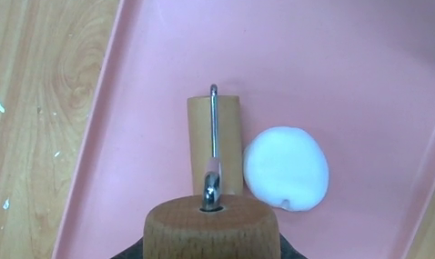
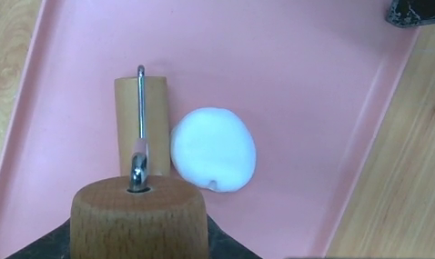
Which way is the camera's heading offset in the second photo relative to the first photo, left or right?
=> right
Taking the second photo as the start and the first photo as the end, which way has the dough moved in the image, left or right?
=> right
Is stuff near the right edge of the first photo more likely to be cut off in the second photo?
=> no
